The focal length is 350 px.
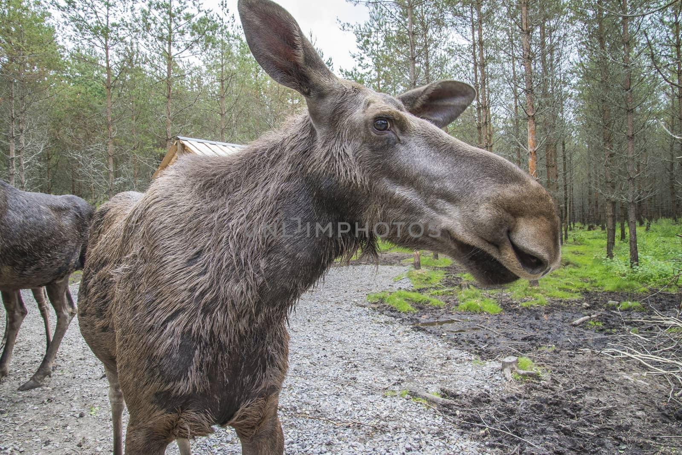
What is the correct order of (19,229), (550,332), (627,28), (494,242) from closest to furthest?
(494,242) → (19,229) → (550,332) → (627,28)

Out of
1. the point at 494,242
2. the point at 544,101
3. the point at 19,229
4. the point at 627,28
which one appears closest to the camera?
the point at 494,242

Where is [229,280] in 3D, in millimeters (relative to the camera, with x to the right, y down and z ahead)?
(-502, 236, 1569)

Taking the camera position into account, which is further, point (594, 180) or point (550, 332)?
point (594, 180)

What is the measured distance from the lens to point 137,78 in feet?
52.5

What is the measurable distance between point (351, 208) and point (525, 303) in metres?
8.12

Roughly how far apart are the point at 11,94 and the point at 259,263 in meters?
16.6

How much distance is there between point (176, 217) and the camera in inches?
68.5

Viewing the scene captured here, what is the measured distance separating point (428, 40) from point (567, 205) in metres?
16.7

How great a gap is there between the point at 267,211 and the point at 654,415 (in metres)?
4.60

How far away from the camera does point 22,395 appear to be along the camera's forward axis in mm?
4492

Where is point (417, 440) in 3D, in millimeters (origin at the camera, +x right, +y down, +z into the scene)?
(739, 2072, 3395)

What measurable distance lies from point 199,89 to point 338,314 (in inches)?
529

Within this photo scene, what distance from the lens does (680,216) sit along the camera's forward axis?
92.2 ft

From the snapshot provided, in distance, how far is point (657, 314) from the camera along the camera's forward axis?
5.89m

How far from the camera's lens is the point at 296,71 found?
1669 mm

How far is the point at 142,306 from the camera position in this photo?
1632 mm

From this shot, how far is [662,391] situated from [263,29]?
18.6 feet

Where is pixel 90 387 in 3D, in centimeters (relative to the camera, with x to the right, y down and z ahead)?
(-342, 218, 476)

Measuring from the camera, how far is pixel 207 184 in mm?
1819

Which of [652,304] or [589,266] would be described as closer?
[652,304]

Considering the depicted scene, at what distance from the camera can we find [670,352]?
486cm
